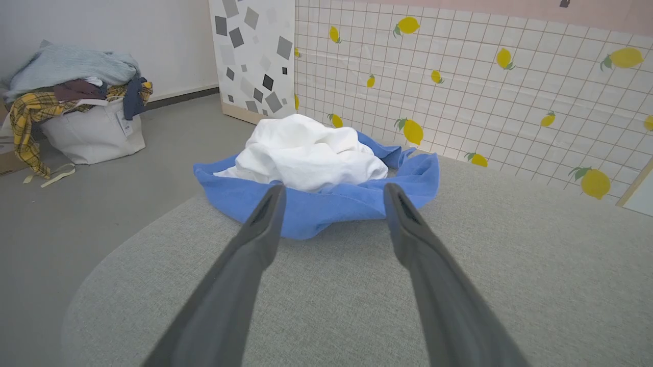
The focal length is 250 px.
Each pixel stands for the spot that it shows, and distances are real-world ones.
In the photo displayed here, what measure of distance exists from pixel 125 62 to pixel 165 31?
2.040ft

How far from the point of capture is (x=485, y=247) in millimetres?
266

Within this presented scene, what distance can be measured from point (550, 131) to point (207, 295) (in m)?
1.014

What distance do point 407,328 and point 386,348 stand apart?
2.4 centimetres

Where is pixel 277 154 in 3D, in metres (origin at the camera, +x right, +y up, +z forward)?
(-0.056, 0.023, 0.295)

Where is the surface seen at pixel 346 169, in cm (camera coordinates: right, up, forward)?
(2.4, 0.5, 28.8)

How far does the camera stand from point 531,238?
28.1 centimetres

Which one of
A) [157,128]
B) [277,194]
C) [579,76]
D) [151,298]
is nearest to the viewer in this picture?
[277,194]

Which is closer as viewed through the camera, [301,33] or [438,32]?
[438,32]

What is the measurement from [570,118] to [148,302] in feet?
3.457

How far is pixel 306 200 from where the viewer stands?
242 mm

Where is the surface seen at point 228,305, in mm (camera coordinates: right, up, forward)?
(-24, -33, 62)

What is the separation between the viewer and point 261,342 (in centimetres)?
18.5

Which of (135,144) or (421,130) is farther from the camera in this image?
(135,144)

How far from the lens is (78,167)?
106.3 centimetres

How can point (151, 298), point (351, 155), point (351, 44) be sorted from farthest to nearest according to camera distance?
point (351, 44) > point (351, 155) > point (151, 298)

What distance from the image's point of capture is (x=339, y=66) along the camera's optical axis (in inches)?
39.99

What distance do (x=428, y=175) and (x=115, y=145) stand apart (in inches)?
52.32

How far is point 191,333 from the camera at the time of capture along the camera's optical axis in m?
0.053

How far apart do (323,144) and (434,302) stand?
25.7cm

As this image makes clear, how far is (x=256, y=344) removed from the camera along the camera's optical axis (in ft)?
0.605

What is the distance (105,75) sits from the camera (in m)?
0.969

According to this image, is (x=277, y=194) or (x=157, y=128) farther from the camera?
(x=157, y=128)
